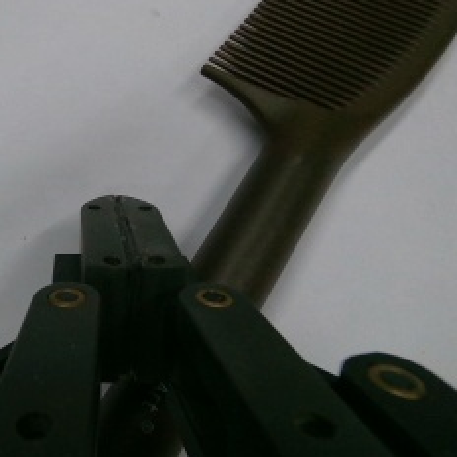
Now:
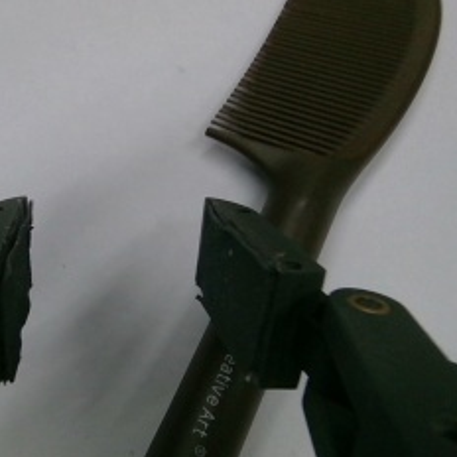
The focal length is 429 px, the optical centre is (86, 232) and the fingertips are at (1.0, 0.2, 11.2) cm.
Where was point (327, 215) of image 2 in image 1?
[326, 175]
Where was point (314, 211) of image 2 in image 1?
[311, 170]
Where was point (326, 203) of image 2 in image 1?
[325, 162]
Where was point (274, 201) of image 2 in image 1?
[267, 157]
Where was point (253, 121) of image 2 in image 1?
[256, 63]
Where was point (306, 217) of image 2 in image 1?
[300, 177]
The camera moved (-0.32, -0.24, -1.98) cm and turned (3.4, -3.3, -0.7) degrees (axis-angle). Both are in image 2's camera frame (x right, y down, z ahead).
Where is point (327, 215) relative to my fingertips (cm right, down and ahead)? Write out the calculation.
Same point in image 1: (326, 175)
Lens distortion: small
Corrected for the turn = (326, 175) rotated by (-3.4, 3.3, 0.7) degrees = (359, 202)
Disparity in x = 359 − 327 = 32 px
Pixels from centre = 359 − 86 = 273 px
Depth = (focal length × move right − pixels from centre × move ahead) / disparity = (429 × (-0.32) − 273 × (-1.98)) / 32 = (-137.28 − (-540.54)) / 32 = 403.26 / 32 = 12.6 cm
Right of the camera = (x − centre x) × depth / focal length = (327 − 86) × 12.6 / 429 = 7.1 cm
Down from the camera = (y − centre y) × depth / focal length = (215 − 232) × 12.6 / 429 = -0.5 cm
Offset = (right, down, depth) − fingertips = (7.1, -0.5, 12.6) − (1.0, 0.2, 11.2) = (6.1, -0.7, 1.4) cm
Between the fingers? no
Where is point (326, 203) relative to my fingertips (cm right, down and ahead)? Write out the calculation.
Same point in image 1: (325, 162)
Lens distortion: small
Corrected for the turn = (325, 162) rotated by (-3.4, 3.3, 0.7) degrees = (357, 189)
Disparity in x = 357 − 326 = 31 px
Pixels from centre = 357 − 86 = 271 px
Depth = (focal length × move right − pixels from centre × move ahead) / disparity = (429 × (-0.32) − 271 × (-1.98)) / 31 = (-137.28 − (-536.58)) / 31 = 399.3 / 31 = 12.9 cm
Right of the camera = (x − centre x) × depth / focal length = (326 − 86) × 12.9 / 429 = 7.2 cm
Down from the camera = (y − centre y) × depth / focal length = (203 − 232) × 12.9 / 429 = -0.9 cm
Offset = (right, down, depth) − fingertips = (7.2, -0.9, 12.9) − (1.0, 0.2, 11.2) = (6.2, -1.1, 1.7) cm
Between the fingers? no
